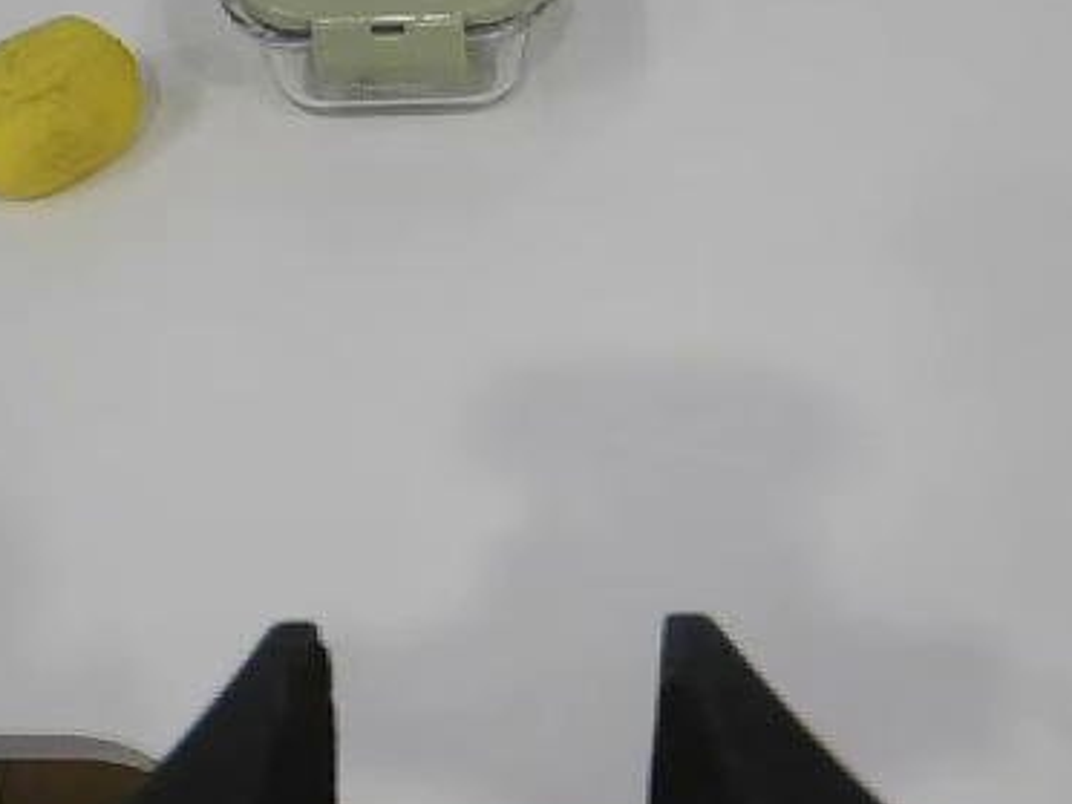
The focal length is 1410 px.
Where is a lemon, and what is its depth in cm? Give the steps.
Position in the image: (38, 110)
Edge pixels: (0, 42), (77, 177)
Apparent size = √((77 − 0)² + (177 − 42)²) = 155 px
Physical size ≈ 4.6 cm
Distance from the camera = focal length × physical size / apparent size = 1410 × 4.6 / 155 = 41.8 cm
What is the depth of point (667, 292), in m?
0.430
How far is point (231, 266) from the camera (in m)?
0.439
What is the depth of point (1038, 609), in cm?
36.8
